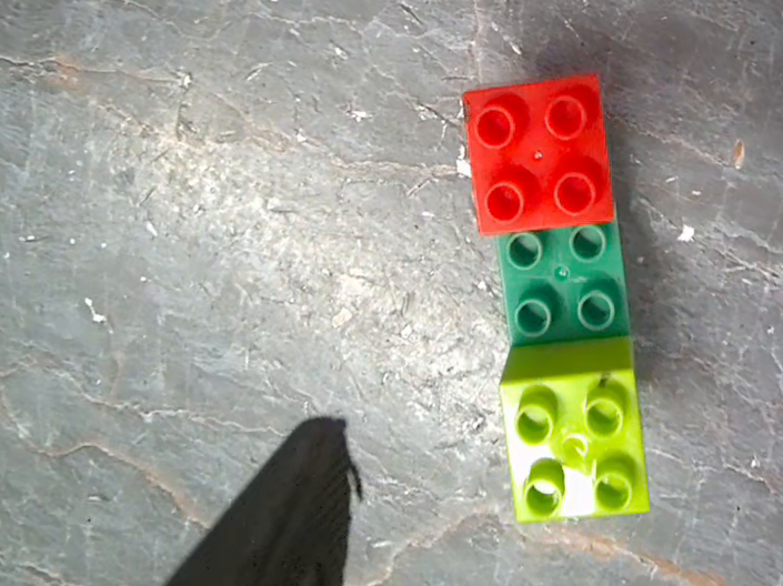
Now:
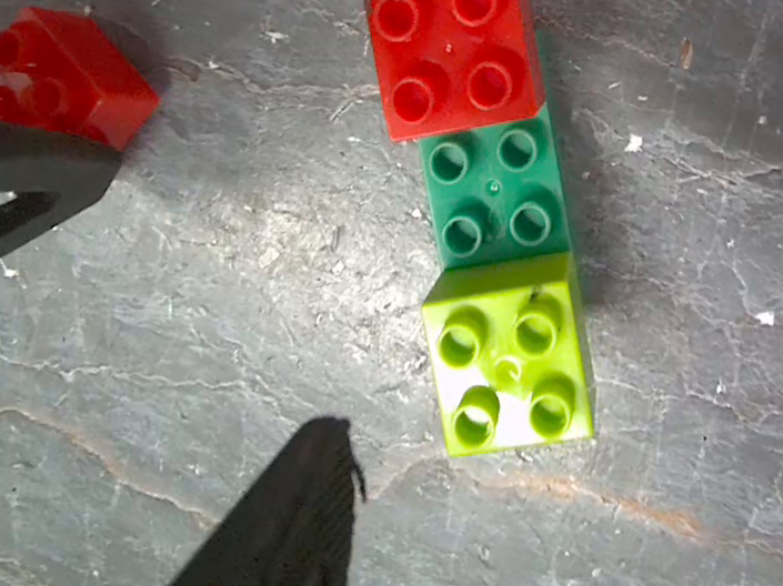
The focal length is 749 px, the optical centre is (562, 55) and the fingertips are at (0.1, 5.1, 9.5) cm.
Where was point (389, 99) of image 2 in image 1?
[483, 199]
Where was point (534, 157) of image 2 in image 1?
[602, 248]
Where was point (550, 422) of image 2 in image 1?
[612, 498]
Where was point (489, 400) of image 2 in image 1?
[556, 473]
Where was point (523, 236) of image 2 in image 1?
[589, 321]
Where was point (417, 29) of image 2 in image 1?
[512, 138]
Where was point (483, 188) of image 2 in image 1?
[553, 273]
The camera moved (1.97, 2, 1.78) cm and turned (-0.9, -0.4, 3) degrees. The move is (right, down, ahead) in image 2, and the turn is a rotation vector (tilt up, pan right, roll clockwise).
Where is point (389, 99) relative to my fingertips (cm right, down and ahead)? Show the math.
In image 1: (483, 199)
Lens distortion: small
Without the rotation = (483, 199) rotated by (0.9, 0.4, -3) degrees = (496, 191)
Shift in x = 496 - 389 = 107 px
Pixels from centre = 496 - 562 = -66 px
Depth = (focal length * move right - pixels from centre * move ahead) / shift = (749 * 1.97 - (-66) * 1.78) / 107 = (1475.53 - (-117.48)) / 107 = 1593.01 / 107 = 14.9 cm
Right of the camera = (x - centre x) * depth / focal length = (389 - 562) * 14.9 / 749 = -3.4 cm
Down from the camera = (y - centre y) * depth / focal length = (99 - 55) * 14.9 / 749 = 0.9 cm
From the fingertips = (right, down, depth) - fingertips = (-3.4, 0.9, 14.9) - (0.1, 5.1, 9.5) = (-3.5, -4.2, 5.4) cm
Between the fingers? no
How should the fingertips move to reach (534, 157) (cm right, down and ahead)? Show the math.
In image 1: (602, 248)
Lens distortion: small
Without the rotation = (602, 248) rotated by (0.9, 0.4, -3) degrees = (617, 233)
Shift in x = 617 - 534 = 83 px
Pixels from centre = 617 - 562 = 55 px
Depth = (focal length * move right - pixels from centre * move ahead) / shift = (749 * 1.97 - 55 * 1.78) / 83 = (1475.53 - 97.9) / 83 = 1377.63 / 83 = 16.6 cm
Right of the camera ~ -0.6 cm
Down from the camera ~ 2.1 cm
From the fingertips = (right, down, depth) - fingertips = (-0.6, 2.1, 16.6) - (0.1, 5.1, 9.5) = (-0.7, -3.0, 7.1) cm
Between the fingers? no
